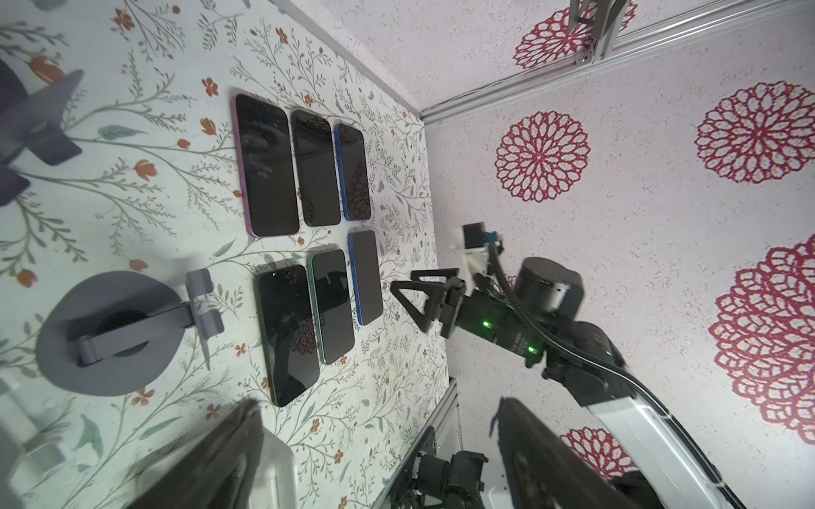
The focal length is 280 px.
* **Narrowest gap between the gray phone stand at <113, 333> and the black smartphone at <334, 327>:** 5.3 inches
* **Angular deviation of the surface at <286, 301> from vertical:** 89°
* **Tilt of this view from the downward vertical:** 64°
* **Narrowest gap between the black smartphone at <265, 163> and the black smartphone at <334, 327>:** 1.8 inches
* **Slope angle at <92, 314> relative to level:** 1°
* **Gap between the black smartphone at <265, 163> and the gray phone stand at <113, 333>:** 2.8 inches
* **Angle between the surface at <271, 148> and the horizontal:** 2°
